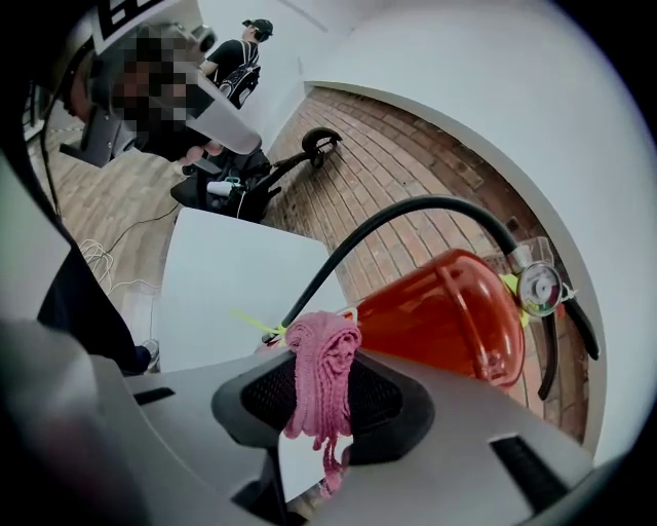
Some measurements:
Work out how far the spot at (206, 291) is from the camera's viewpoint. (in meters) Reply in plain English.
Seen from the camera, the spot at (206, 291) lies at a depth of 0.313 m.
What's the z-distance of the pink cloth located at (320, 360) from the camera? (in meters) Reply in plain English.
Along the camera's viewing axis, the pink cloth located at (320, 360) is 0.078 m out.
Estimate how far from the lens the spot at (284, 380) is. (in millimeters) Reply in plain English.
Measured from the camera, the spot at (284, 380) is 75 mm away.
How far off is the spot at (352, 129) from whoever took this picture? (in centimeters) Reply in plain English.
Seen from the camera, the spot at (352, 129) lies at a depth of 70.9 cm.
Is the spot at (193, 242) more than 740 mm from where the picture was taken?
No
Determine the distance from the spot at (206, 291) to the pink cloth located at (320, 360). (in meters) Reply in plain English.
Straight-line distance, the spot at (206, 291) to the pink cloth located at (320, 360): 0.362 m.
